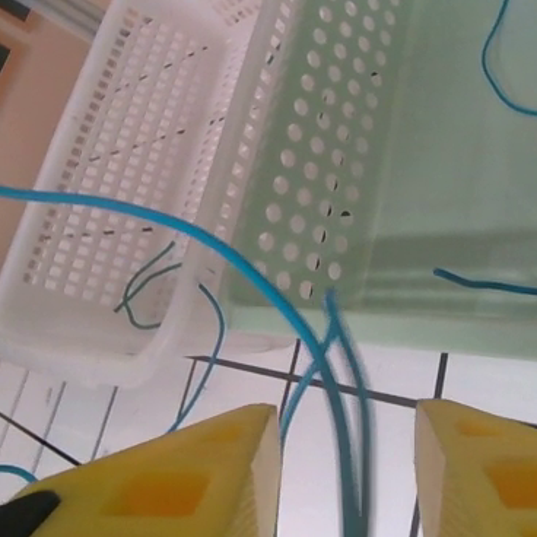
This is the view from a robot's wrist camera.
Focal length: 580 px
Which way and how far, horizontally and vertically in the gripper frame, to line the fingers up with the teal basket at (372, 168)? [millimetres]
Move the gripper 19 mm to the right and 50 mm down.

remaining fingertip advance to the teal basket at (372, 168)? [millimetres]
Roughly 244 mm.

